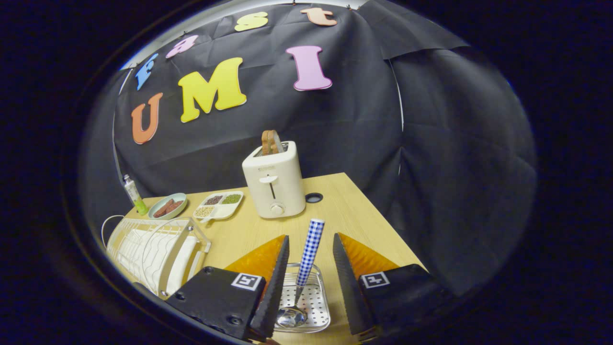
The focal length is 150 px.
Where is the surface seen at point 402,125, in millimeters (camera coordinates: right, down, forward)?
(471, -305, 653)

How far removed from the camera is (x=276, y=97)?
0.540 m

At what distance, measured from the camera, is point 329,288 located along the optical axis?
170mm

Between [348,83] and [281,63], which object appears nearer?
[281,63]

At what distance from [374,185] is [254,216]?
626mm

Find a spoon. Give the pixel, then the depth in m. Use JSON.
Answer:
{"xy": [309, 254], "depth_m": 0.122}

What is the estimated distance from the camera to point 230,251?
26.2 cm

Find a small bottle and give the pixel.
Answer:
(134, 194)

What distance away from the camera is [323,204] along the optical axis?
0.411m

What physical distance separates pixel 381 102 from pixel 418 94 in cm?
20.0

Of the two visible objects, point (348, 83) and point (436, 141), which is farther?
point (348, 83)

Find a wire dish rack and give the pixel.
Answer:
(143, 239)

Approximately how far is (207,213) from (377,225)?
0.470 meters

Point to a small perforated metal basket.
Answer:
(317, 302)

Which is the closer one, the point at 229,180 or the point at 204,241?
the point at 204,241

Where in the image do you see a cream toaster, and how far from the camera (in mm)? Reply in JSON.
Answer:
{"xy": [274, 184], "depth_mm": 328}

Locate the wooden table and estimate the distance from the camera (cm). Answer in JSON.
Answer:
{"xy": [345, 215], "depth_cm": 34.8}

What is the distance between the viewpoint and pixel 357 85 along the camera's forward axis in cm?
56.2

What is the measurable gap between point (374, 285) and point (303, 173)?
2.110ft

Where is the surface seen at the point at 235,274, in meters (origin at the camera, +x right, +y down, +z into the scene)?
(-0.043, 0.065, 0.062)

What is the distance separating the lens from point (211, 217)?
36.3cm

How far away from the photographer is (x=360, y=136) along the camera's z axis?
659 millimetres

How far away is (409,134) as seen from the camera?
1.997ft
